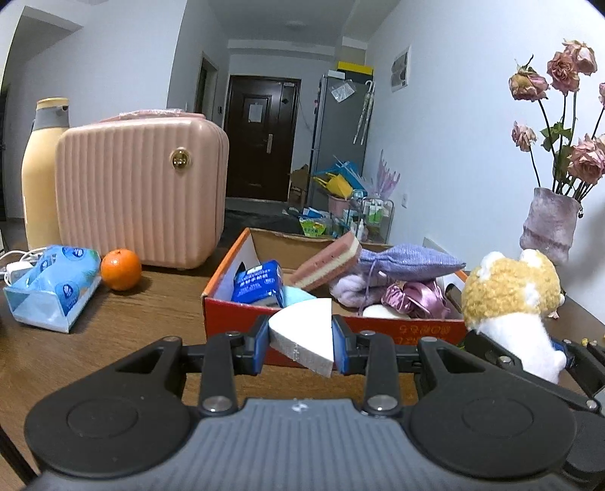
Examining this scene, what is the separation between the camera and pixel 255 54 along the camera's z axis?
3738 millimetres

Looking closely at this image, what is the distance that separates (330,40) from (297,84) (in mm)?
962

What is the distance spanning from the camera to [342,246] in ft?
1.203

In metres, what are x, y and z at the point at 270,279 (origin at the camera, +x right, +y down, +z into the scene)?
(-0.034, 0.030, 0.307)

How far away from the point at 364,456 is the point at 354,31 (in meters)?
3.818

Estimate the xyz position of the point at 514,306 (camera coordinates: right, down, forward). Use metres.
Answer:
(0.136, 0.035, 0.141)

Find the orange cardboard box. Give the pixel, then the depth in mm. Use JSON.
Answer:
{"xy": [391, 326], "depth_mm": 244}

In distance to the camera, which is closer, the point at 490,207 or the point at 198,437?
the point at 198,437

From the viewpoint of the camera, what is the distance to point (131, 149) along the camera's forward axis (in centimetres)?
33.5

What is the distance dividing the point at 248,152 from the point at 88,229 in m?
4.391

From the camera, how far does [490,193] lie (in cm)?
92.4

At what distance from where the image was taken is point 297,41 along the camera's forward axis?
349.2 cm

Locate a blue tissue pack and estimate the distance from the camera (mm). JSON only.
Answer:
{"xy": [257, 283], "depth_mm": 304}

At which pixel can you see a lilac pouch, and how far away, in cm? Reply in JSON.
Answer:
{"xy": [408, 261], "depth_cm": 31.7}

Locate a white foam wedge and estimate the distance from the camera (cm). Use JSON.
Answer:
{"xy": [303, 336], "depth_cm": 12.5}

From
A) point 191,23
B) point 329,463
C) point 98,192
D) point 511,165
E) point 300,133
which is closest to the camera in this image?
point 329,463

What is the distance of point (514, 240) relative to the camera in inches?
30.76

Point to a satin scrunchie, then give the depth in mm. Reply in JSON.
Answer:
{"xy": [412, 298], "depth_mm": 301}

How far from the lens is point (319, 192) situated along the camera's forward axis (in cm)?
292.0

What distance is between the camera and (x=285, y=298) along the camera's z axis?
0.321m

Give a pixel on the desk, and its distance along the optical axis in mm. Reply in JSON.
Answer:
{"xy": [125, 302], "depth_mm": 319}

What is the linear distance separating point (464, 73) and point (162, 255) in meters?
1.484

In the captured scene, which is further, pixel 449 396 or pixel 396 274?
pixel 396 274
